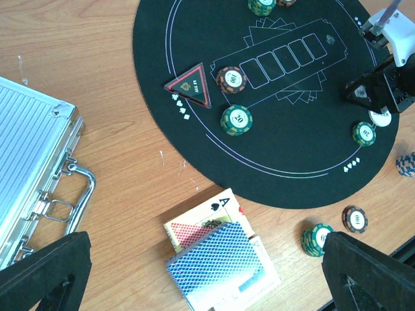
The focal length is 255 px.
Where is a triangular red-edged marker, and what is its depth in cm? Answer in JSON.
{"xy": [189, 85], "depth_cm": 35.7}
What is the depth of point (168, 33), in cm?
37.4
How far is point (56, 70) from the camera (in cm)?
31.9
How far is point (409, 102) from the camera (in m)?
0.346
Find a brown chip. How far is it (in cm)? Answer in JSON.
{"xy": [231, 79], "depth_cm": 36.7}
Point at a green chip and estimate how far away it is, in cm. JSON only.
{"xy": [236, 119], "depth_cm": 34.9}
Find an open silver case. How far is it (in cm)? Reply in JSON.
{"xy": [32, 162], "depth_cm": 22.9}
